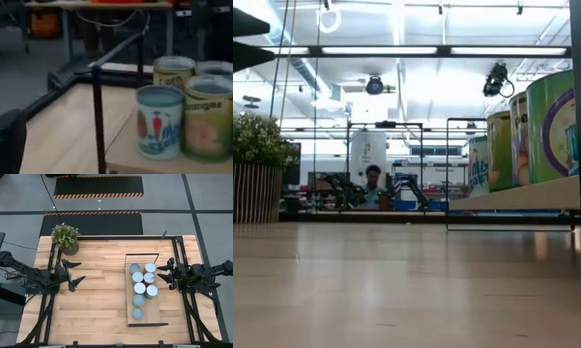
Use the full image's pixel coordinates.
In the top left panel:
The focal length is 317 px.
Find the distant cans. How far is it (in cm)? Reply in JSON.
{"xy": [211, 115], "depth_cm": 39.0}
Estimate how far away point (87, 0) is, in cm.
357.8
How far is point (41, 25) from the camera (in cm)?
508.8
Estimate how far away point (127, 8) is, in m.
3.169
